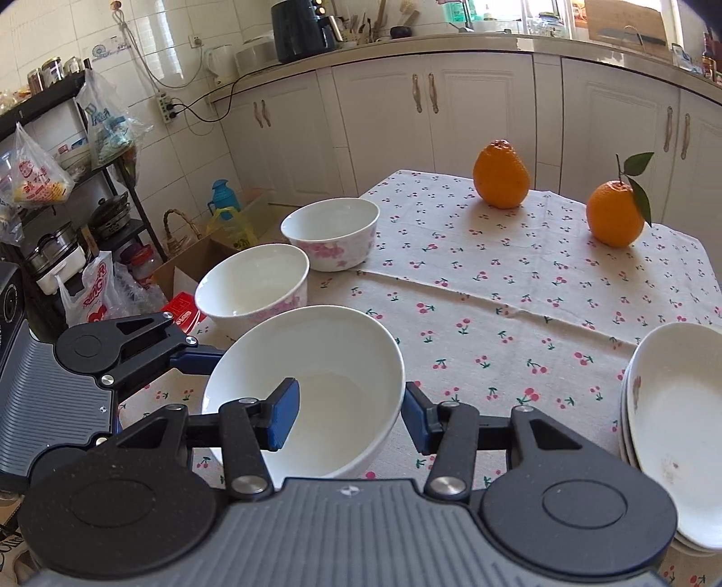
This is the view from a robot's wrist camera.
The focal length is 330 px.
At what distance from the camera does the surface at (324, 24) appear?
1.005 m
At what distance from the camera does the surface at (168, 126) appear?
1.366 m
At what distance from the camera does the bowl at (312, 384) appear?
0.185 m
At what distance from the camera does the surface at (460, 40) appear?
0.717 m
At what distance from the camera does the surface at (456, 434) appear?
0.078 m
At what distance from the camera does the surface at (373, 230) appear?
0.343 m
